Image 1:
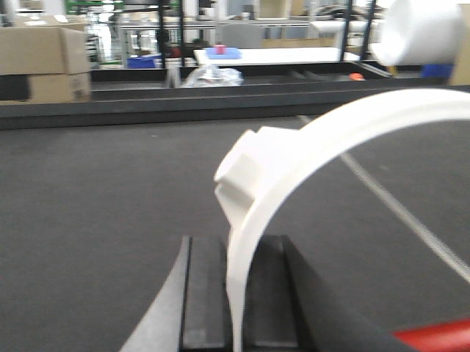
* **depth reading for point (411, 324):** 0.486 m
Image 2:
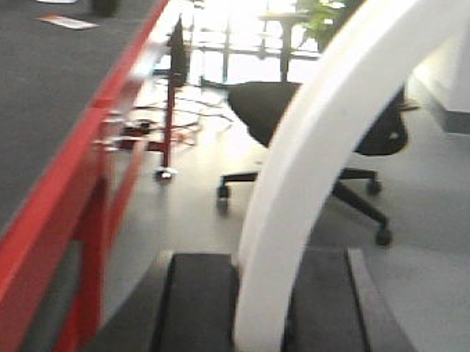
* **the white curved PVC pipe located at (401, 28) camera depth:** 0.082 m
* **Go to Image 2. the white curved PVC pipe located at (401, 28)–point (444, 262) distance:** 2.257 m
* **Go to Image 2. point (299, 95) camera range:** 0.100 m
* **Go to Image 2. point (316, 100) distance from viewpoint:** 0.089 m
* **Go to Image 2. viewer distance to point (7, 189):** 0.837 m
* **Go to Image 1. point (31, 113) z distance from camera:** 1.141 m
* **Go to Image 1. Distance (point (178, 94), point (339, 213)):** 0.833 m
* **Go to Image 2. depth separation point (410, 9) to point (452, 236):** 2.295 m
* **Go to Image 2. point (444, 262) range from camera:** 2.224 m
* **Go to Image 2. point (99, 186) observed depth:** 1.118 m
